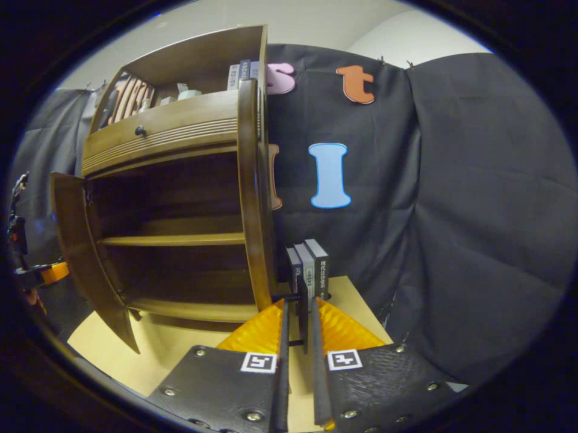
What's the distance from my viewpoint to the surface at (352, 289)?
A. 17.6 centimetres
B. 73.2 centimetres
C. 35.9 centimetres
B. 73.2 centimetres
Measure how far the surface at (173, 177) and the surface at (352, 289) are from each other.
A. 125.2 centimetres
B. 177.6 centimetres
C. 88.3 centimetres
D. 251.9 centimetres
C. 88.3 centimetres
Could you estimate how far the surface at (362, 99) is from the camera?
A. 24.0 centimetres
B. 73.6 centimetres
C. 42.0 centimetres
B. 73.6 centimetres
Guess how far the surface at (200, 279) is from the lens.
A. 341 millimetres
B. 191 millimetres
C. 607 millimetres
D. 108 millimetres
C. 607 millimetres
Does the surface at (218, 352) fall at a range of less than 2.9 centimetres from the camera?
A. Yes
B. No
B. No
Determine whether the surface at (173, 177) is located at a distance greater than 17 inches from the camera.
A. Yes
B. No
A. Yes
